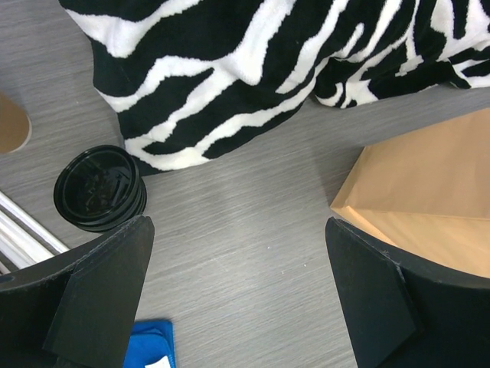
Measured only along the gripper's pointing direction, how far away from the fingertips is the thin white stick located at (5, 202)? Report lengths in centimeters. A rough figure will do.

14

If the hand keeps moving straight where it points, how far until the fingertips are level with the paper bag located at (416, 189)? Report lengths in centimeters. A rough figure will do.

9

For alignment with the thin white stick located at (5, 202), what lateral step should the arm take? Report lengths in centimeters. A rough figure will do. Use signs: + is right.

-29

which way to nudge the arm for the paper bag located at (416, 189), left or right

right

